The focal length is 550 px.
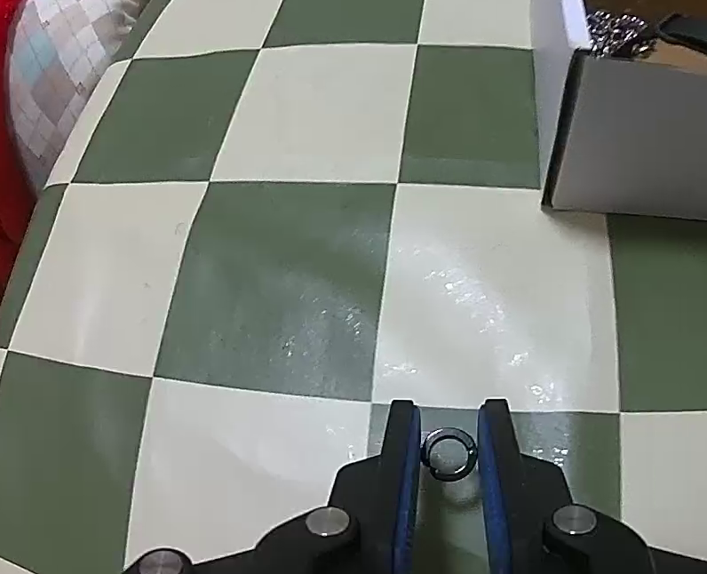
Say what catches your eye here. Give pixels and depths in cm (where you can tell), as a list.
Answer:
- checkered table [282,283]: 17.9 cm
- small black ring [448,454]

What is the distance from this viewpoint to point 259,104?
21.9 centimetres

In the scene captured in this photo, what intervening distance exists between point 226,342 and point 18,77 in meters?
0.246

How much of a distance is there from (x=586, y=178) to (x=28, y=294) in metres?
0.214

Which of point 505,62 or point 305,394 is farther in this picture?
point 505,62

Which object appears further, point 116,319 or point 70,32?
point 70,32

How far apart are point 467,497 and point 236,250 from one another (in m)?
0.111

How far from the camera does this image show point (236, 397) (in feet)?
0.538

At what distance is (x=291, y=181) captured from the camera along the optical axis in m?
0.197

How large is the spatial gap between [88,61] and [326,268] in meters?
0.226

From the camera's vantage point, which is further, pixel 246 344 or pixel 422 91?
pixel 422 91

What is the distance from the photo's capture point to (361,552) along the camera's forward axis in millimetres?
72

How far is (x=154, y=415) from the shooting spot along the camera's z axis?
16.6cm

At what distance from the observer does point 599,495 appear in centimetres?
13.3

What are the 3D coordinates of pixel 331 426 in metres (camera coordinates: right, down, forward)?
(-0.007, 0.041, 0.156)

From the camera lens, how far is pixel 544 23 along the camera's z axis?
0.168m

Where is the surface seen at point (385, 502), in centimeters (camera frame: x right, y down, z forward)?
(0.4, 3.4, 8.2)

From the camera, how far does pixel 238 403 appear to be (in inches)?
6.42
